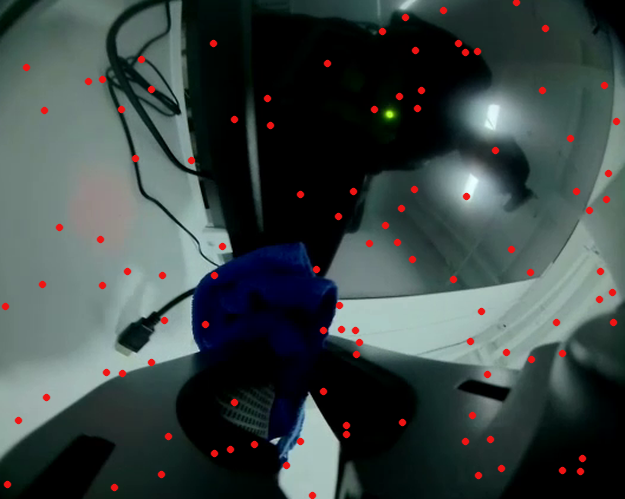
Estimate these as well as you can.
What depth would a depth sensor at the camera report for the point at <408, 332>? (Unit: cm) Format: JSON {"result_cm": 83.5}
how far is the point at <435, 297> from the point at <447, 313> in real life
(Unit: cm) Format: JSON {"result_cm": 26.7}
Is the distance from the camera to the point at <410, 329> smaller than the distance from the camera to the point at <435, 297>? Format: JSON {"result": false}
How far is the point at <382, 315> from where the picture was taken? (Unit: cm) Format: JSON {"result_cm": 64.9}
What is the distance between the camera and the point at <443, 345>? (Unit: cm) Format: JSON {"result_cm": 118.1}
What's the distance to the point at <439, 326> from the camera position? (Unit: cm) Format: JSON {"result_cm": 87.2}
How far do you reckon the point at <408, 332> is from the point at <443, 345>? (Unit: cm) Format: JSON {"result_cm": 73.6}
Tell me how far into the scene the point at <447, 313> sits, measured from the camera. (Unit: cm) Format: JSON {"result_cm": 76.6}
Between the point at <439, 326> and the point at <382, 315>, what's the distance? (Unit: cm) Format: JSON {"result_cm": 54.1}
